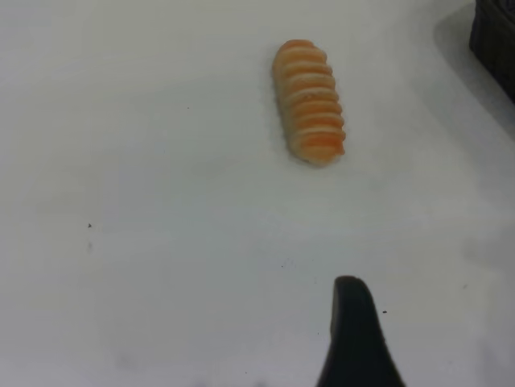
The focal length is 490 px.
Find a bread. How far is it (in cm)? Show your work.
Location: (311, 102)
Opposite edges: (277, 110), (338, 95)
Apparent size = √((338 - 277)² + (110 - 95)²) = 63 px
Physical size ≈ 6.7 cm
Depth = focal length × physical size / apparent size = 490 × 6.7 / 63 = 52.1 cm
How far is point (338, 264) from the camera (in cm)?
48.9
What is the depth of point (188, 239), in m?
0.48
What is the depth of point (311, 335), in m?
0.46
